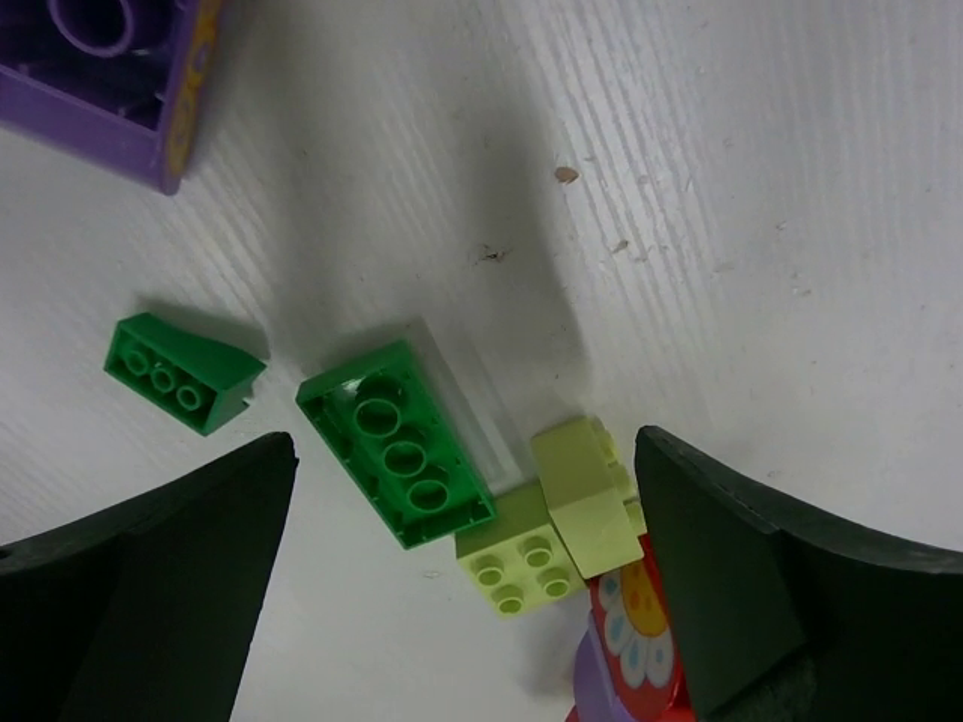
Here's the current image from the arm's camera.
Question: Moving the purple block at (101, 75) which way, left or right, would make it less off-centre in the picture?
Answer: right

Question: Which direction, left or right as seen in the image, should the yellow-green brick at (516, 560) be nudged to get it farther from the lego at (196, 376)?
Answer: right

Question: Stitching this image onto the left end of a panorama, would the lego at (196, 376) sit nearer the stitch line than the far edge?
Answer: no

Question: If the yellow-green brick at (516, 560) and the purple block at (101, 75) are sorted by x with reverse=True, which ends up last, the yellow-green brick at (516, 560) or the purple block at (101, 75)?
Answer: the purple block

